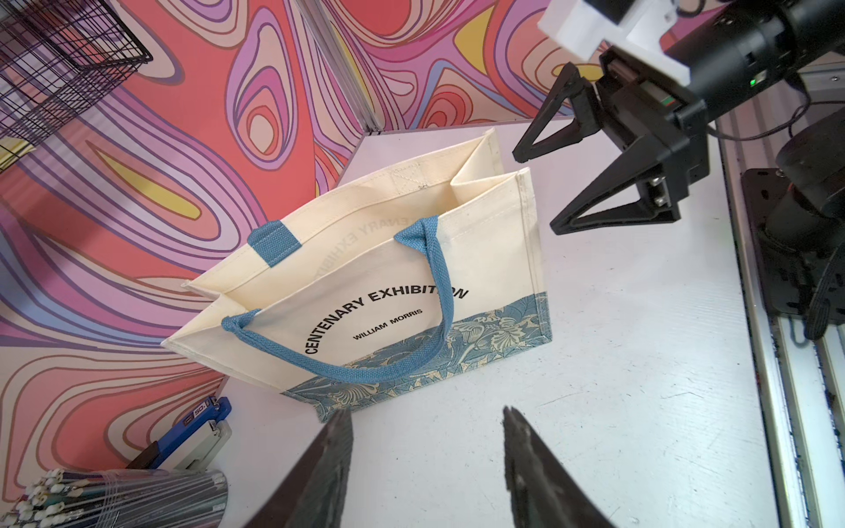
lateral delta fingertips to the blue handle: 5 millimeters to the left.
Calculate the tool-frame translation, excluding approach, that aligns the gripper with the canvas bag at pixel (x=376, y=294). 43 millimeters to the left / 61 millimeters down.
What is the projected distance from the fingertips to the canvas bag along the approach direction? 166 millimeters.
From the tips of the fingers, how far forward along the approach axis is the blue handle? 147 millimeters.
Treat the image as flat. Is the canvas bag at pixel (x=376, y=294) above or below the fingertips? Above.
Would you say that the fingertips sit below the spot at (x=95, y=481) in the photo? No.
